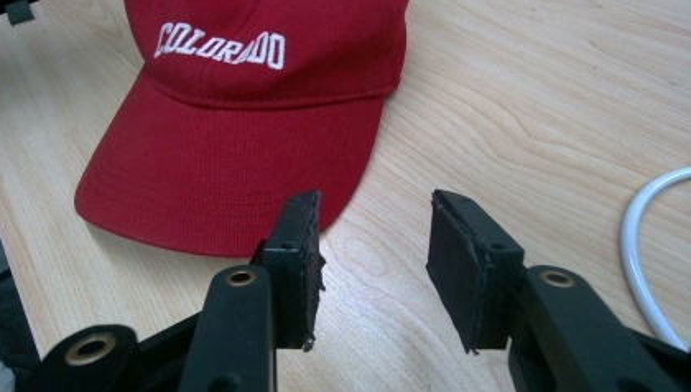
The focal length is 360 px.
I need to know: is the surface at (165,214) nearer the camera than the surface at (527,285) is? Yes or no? no
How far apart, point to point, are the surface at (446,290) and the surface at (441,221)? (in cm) approx. 1.8 centimetres
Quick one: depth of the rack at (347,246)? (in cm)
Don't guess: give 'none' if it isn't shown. none
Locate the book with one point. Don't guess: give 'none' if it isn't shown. none
